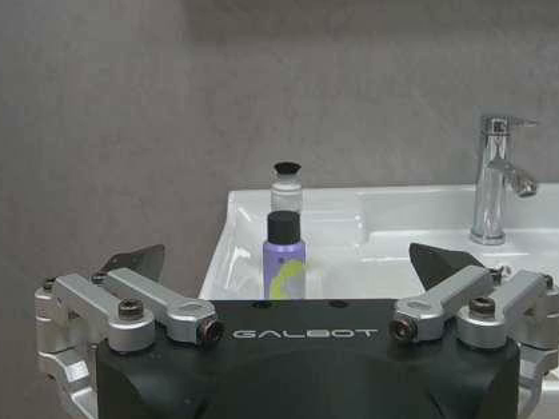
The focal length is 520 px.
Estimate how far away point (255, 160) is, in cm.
82.0
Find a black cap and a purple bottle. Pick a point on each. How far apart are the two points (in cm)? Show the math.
Black cap: pixel (283, 223), depth ≈ 50.2 cm
Purple bottle: pixel (283, 252), depth ≈ 49.8 cm
Difference across the image ≈ 2.8 cm
Depth difference = 50.2 − 49.8 = 0.4 cm
Total distance = √(difference across the image² + depth difference²) = √(2.8² + 0.4²) = 2.8 cm
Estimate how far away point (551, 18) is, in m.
0.775
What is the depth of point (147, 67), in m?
0.801
